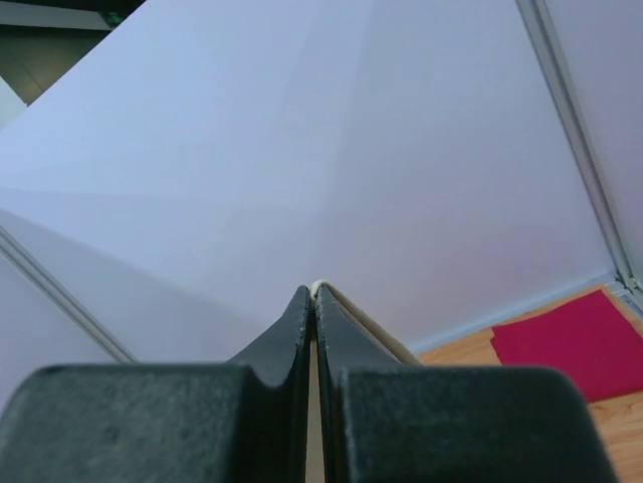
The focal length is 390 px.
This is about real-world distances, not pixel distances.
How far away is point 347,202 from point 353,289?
218 millimetres

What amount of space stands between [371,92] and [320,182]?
0.658ft

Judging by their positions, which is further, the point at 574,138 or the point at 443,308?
the point at 443,308

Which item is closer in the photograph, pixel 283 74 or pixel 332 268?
pixel 283 74

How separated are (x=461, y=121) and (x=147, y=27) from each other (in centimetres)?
60.2

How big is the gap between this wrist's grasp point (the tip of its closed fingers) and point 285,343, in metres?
0.060

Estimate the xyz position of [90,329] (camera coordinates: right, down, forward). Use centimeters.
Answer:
(-60.1, 23.8, 102.3)

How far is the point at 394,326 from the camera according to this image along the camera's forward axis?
0.958 m

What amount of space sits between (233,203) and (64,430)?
833mm

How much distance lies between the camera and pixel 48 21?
350.9cm

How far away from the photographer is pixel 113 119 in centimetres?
77.9

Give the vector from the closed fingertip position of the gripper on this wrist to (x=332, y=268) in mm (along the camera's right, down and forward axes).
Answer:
(35, 45, 747)

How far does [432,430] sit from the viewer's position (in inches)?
1.23

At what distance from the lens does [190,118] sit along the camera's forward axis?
76.6 cm

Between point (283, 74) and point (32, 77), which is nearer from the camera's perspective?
point (283, 74)

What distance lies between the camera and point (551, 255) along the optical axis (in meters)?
0.836

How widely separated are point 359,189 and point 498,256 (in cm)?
34.3

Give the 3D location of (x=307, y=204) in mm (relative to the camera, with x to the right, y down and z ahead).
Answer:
(-19, -74, 830)

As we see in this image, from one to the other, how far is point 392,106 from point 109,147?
1.920 ft

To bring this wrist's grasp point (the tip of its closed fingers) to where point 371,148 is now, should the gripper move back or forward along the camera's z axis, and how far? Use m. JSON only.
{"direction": "forward", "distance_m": 0.616}

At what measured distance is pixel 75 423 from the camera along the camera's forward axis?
0.104 feet

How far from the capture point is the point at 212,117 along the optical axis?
762mm

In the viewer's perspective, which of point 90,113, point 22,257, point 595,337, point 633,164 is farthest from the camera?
point 22,257

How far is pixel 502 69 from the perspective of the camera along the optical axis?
681mm

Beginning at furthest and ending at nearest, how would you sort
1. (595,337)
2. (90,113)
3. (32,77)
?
(32,77) > (90,113) > (595,337)

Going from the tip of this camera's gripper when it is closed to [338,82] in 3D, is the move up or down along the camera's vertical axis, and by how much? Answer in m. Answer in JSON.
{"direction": "up", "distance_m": 0.310}

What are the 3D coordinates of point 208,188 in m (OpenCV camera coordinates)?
(-0.232, -0.109, 0.832)
